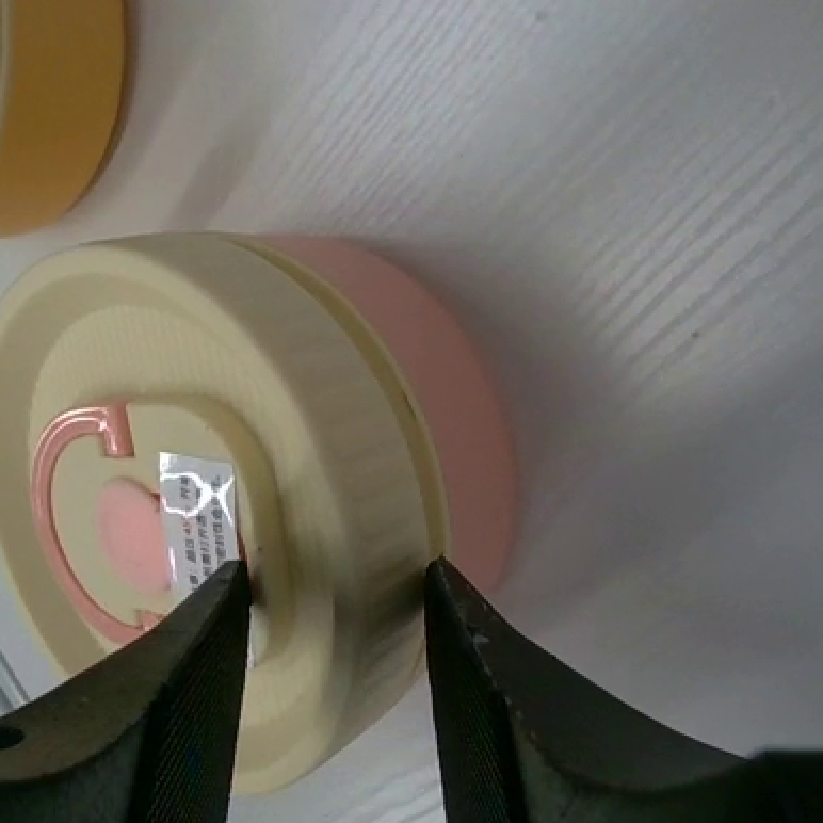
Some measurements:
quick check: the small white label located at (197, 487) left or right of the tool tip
left
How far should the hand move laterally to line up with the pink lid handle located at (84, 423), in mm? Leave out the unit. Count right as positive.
-50
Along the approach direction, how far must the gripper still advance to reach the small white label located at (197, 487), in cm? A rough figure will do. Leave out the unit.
1
